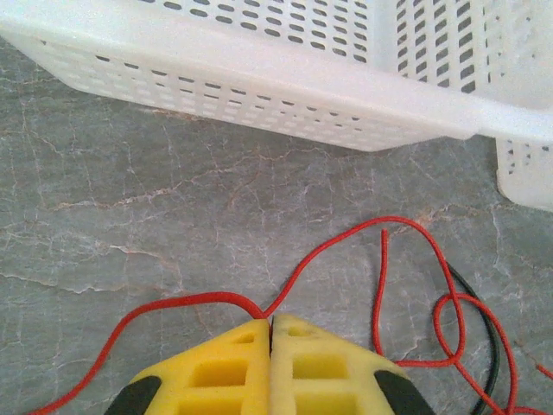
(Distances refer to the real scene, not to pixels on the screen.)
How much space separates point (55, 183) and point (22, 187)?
15 millimetres

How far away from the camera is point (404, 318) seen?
0.660ft

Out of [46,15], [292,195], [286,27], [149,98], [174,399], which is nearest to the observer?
[174,399]

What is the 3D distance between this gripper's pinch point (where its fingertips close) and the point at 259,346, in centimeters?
2.1

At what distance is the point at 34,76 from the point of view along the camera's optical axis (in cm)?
18.1

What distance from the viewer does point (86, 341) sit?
0.516ft

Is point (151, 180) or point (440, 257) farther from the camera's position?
point (440, 257)

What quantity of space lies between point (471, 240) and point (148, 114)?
8.70 inches

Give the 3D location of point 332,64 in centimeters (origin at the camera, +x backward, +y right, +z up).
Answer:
(-10.0, 1.8, 4.3)

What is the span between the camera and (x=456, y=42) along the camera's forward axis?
186 millimetres

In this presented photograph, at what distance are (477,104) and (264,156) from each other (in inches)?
4.63

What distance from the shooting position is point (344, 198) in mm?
211

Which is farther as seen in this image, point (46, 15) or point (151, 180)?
point (151, 180)

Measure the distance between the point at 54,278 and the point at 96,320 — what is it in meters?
0.028

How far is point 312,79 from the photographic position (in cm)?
9.8

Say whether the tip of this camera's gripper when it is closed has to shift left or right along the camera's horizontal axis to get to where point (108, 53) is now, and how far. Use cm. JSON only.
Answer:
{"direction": "left", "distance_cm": 4.5}

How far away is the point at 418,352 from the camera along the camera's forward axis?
19.8cm

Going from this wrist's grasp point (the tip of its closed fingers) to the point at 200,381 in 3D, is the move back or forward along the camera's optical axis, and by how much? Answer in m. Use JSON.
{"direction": "back", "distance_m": 0.027}

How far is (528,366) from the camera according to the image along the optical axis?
21.5 cm

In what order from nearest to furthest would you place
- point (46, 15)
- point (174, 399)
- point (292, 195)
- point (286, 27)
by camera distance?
point (174, 399), point (46, 15), point (292, 195), point (286, 27)

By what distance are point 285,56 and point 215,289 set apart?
123 mm

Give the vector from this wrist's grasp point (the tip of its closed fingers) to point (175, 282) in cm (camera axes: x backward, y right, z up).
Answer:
(-8.0, -5.1, -0.3)

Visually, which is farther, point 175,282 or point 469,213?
point 469,213

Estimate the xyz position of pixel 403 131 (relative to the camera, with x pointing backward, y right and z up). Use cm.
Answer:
(-16.3, 6.3, 3.7)

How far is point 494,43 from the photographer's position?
0.166 meters

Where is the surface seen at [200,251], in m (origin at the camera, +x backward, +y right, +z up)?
(-0.181, -0.038, -0.023)
